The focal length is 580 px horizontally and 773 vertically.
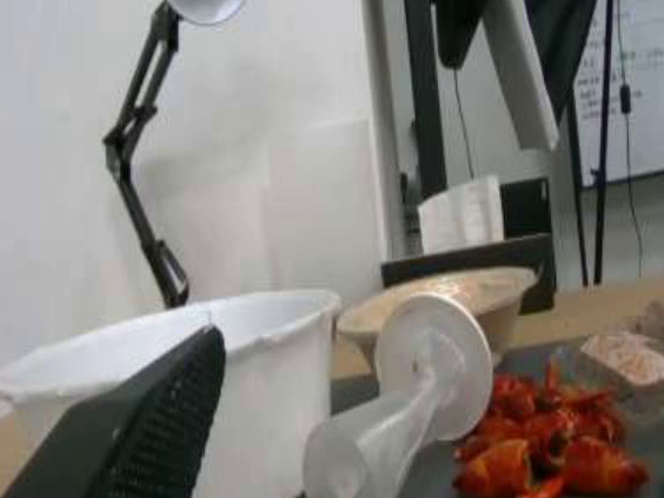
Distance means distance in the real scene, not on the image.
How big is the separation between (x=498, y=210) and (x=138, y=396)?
0.729 metres

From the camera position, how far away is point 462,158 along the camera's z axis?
8.997ft

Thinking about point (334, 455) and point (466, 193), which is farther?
point (466, 193)

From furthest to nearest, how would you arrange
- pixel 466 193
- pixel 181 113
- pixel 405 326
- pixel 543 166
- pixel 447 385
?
1. pixel 543 166
2. pixel 181 113
3. pixel 466 193
4. pixel 405 326
5. pixel 447 385

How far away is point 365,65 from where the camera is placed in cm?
84.8

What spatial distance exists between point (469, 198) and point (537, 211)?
2.126 m

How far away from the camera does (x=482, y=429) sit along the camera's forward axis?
393mm

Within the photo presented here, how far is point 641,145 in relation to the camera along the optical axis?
8.145 ft

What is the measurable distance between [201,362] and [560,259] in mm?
2932

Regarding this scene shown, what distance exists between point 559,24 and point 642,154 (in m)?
1.446

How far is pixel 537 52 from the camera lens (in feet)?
4.313

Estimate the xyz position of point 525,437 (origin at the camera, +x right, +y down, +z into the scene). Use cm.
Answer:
(12.0, 8.8, 34.1)

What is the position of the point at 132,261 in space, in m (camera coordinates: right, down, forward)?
(-0.301, 0.016, 0.927)

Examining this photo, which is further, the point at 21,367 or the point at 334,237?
the point at 334,237

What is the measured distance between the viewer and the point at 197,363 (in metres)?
0.109

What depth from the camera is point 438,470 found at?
37.0 centimetres

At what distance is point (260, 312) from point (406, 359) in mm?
177

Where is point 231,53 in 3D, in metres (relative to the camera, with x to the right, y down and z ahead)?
(-0.145, -0.216, 0.882)

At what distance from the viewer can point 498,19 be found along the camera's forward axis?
1407 millimetres

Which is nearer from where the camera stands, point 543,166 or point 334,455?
point 334,455

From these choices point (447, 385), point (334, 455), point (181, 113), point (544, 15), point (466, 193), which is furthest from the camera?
point (544, 15)

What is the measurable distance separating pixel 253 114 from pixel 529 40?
72.0 cm

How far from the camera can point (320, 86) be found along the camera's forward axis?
86.1 cm
